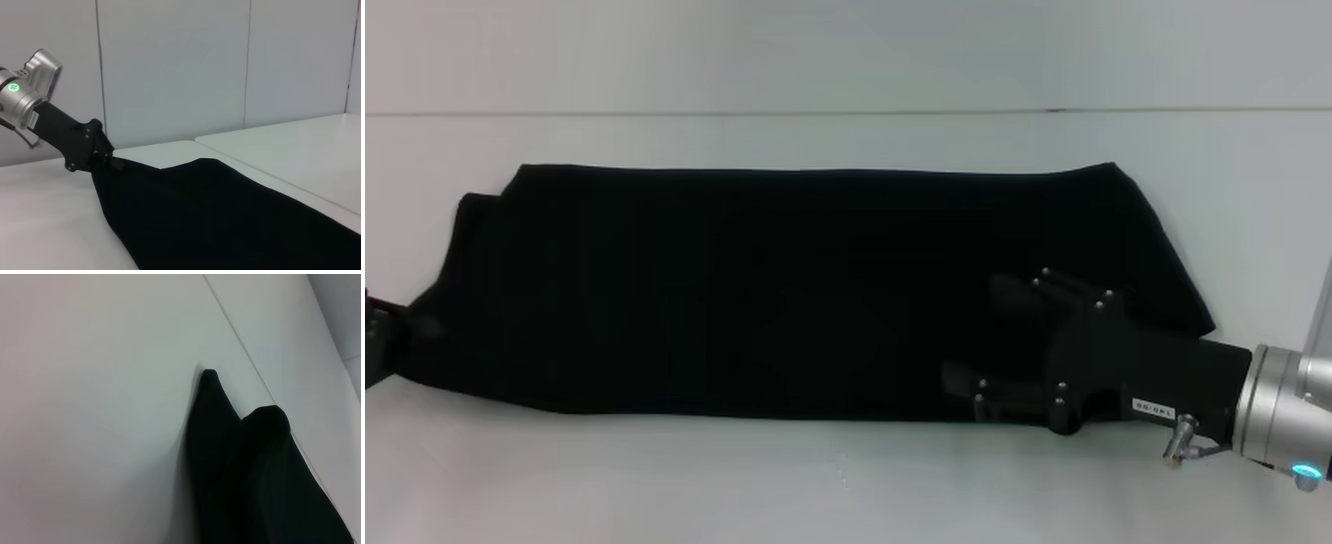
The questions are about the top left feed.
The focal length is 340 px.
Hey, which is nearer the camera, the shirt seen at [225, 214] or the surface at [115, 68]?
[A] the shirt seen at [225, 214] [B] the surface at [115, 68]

[A] the shirt seen at [225, 214]

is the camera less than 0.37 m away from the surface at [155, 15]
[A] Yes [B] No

[B] No

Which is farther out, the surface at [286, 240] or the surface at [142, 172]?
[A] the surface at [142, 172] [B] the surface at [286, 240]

[A] the surface at [142, 172]

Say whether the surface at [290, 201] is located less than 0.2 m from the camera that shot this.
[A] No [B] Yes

[A] No

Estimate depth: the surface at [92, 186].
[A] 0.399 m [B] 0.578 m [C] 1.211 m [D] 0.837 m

[B] 0.578 m

